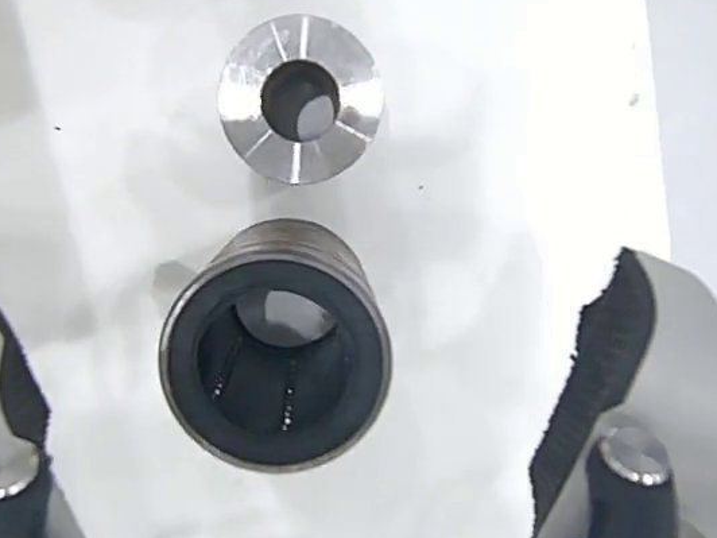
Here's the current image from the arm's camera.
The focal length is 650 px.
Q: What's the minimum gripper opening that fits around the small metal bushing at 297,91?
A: 3.7 centimeters
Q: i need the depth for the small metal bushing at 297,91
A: 15.2 centimeters
